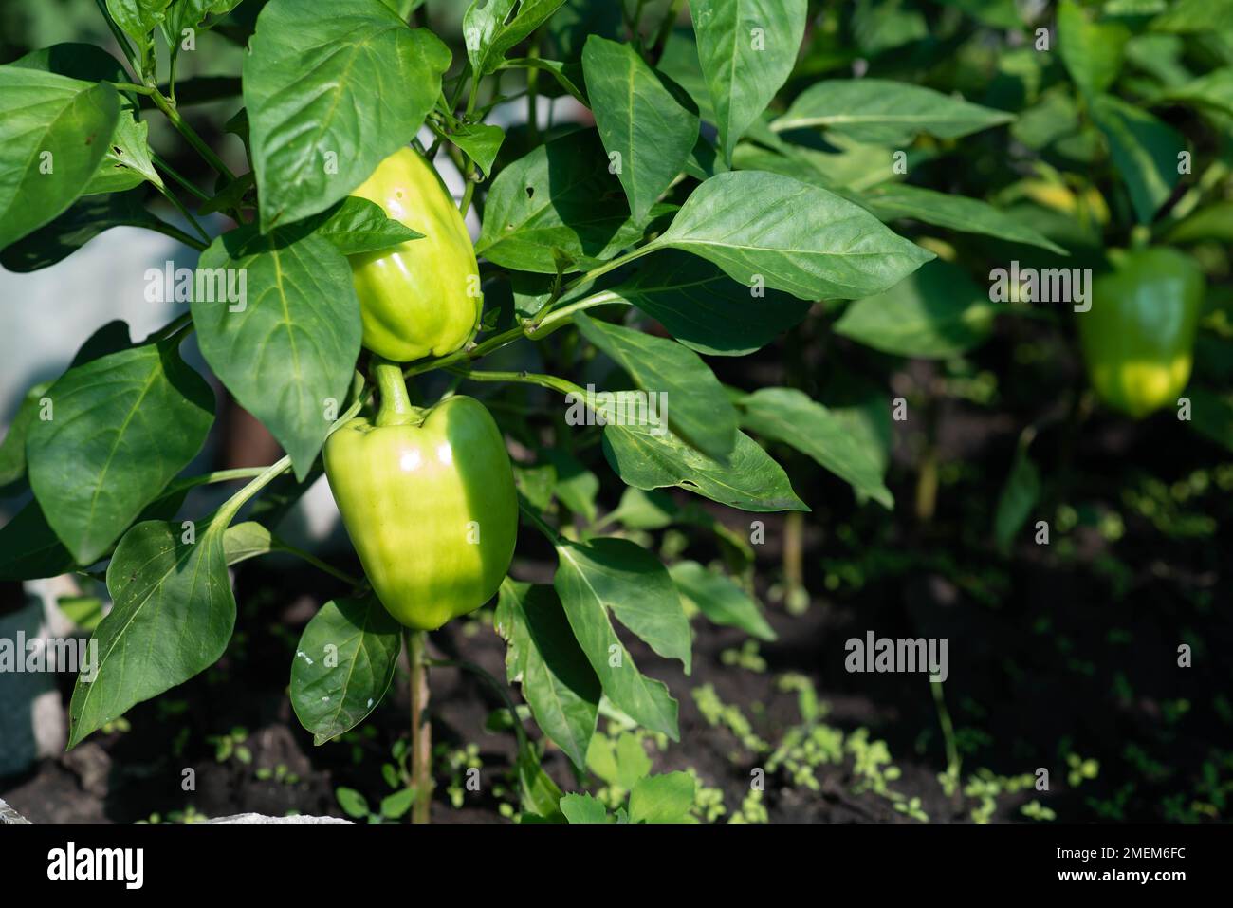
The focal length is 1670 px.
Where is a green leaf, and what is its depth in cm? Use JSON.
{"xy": [789, 238], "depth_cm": 71.2}
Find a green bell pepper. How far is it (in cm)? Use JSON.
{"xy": [427, 504], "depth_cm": 70.7}
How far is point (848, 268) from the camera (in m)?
0.704
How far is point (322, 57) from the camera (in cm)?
65.2
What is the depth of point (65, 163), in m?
0.644
